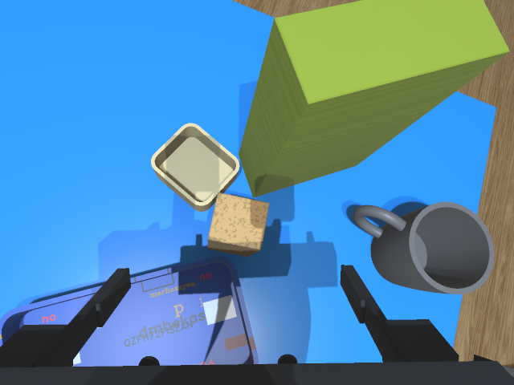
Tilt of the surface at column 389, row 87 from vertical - 0°
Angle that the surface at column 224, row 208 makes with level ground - 0°
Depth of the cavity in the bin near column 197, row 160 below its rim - 2.7 centimetres
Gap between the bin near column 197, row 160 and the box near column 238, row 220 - 0.7 centimetres
